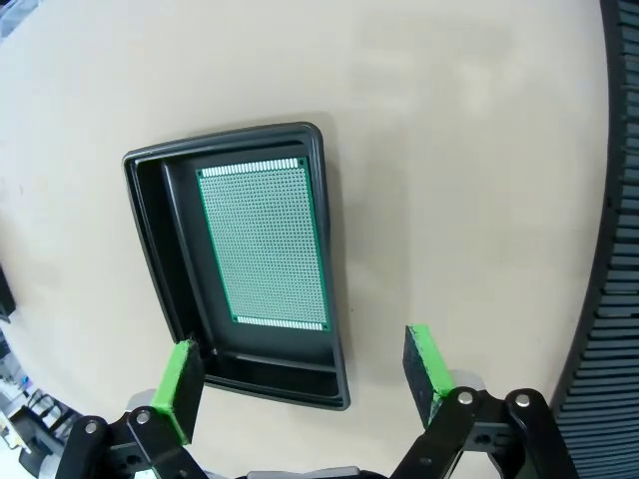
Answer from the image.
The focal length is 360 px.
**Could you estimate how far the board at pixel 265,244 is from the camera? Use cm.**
Roughly 23.5 cm

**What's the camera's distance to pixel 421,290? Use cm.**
Roughly 21.6 cm

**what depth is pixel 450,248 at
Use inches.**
Roughly 7.9 in

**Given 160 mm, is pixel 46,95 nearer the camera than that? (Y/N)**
N

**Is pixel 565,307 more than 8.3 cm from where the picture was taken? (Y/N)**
Y

